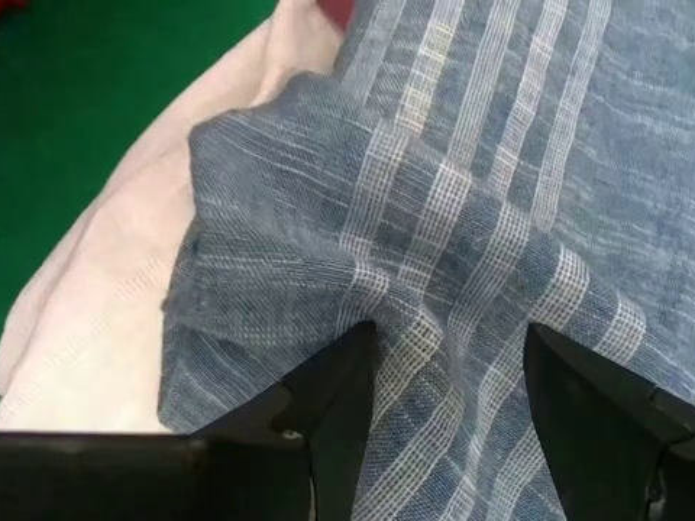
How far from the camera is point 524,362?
0.099 m

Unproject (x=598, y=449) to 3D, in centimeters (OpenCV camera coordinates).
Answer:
(3.8, 2.9, 6.7)

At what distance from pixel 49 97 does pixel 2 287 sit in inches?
3.59

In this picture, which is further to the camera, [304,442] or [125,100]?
[125,100]

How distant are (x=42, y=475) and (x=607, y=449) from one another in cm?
6.8

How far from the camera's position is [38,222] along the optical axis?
20.9cm

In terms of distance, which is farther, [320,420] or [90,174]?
[90,174]

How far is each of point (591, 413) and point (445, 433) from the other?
42 mm

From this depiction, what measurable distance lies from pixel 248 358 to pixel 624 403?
8.4cm

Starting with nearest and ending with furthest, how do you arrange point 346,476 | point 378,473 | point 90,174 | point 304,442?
point 304,442, point 346,476, point 378,473, point 90,174

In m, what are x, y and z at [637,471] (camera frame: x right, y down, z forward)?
(0.038, 0.028, 0.057)

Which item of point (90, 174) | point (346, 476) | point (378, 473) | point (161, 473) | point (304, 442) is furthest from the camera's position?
point (90, 174)

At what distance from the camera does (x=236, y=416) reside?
0.065m

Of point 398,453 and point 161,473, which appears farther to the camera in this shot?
point 398,453

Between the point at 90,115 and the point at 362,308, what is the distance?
18.9 centimetres

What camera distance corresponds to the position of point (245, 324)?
116 millimetres

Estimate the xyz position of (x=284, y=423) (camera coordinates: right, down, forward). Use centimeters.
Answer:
(-0.8, 2.1, 6.2)

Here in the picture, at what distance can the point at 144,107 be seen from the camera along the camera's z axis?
0.234 meters

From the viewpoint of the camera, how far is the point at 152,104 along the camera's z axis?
0.235m

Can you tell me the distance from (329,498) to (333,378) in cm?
1.8

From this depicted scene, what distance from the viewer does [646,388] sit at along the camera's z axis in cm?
6.8

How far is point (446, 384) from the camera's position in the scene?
106mm

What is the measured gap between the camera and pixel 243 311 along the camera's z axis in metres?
0.116
